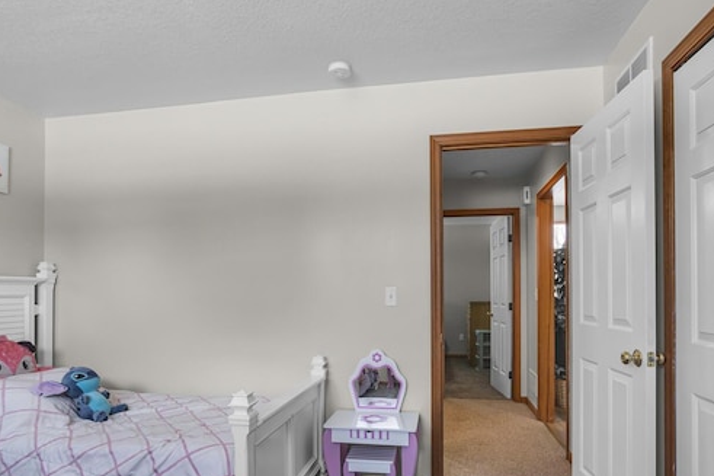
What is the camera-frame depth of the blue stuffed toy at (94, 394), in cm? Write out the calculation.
Edge pixels: (70, 368), (115, 415)
Actual span across the line of sight ≈ 31.0 cm
Span in pixels = √((115 - 70)² + (415 - 368)²) = 65 px
Focal length ≈ 450 px
Depth = focal length × actual span / span in pixels = 450 × 31.0 / 65 = 214.6 cm
